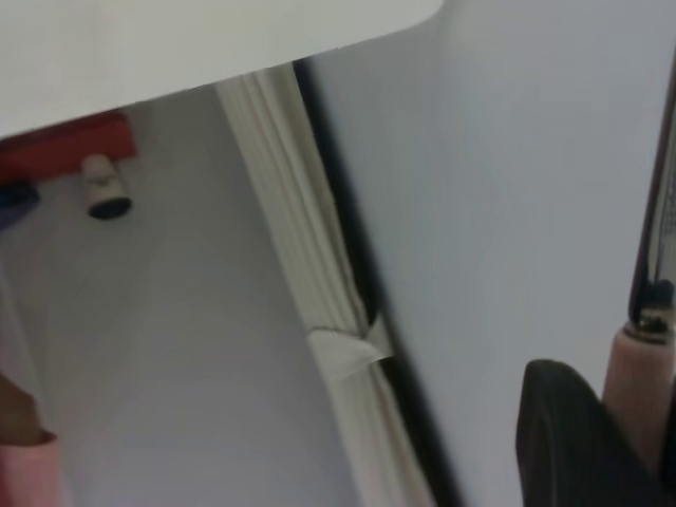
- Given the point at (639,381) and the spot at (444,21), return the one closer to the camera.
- Looks like the point at (639,381).
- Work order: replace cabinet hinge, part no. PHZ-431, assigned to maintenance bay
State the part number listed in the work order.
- The part number listed is PHZ-431.
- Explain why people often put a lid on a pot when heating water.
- A lid traps heat and steam, so the water boils sooner and less energy is wasted.
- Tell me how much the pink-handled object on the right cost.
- Can't tell from the photo.
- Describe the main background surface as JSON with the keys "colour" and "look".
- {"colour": "pale grey", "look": "smooth and plain"}
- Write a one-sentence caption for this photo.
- A blurry, tilted view shows a pale bundle of strips held by a white band, with a dark gap beside it.
